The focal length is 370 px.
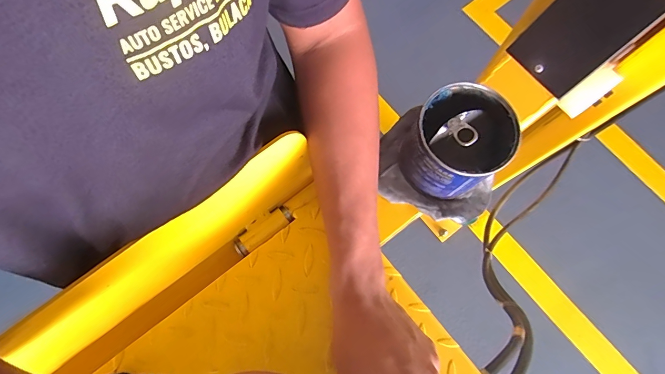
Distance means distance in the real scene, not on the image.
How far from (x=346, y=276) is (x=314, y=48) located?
0.683 ft

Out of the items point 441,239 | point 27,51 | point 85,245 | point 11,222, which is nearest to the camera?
point 27,51

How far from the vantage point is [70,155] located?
202mm

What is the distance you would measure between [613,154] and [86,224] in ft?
5.943

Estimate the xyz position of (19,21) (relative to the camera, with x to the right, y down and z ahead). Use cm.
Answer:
(-12.6, -6.6, 14.3)

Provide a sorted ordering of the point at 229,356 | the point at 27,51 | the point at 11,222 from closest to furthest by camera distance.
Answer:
1. the point at 27,51
2. the point at 11,222
3. the point at 229,356

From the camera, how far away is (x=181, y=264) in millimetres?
382

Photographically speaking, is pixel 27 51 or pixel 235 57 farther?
pixel 235 57

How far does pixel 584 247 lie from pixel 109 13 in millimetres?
2061

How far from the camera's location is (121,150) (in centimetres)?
22.5

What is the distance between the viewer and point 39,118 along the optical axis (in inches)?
6.93

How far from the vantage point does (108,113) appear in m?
0.199

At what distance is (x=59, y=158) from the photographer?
197mm

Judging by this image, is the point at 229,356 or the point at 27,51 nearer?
the point at 27,51

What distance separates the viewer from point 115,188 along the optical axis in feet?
0.804

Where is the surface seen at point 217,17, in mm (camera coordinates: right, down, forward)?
(-65, -95, 206)

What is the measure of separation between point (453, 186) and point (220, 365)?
0.300 m

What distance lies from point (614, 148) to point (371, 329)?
64.71 inches

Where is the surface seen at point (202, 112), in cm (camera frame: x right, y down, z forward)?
(-8.9, -5.1, 25.0)

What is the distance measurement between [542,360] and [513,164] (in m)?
0.976

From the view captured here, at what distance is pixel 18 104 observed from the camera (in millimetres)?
165

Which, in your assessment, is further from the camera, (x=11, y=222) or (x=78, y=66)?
(x=11, y=222)

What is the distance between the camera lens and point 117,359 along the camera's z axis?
1.164 ft
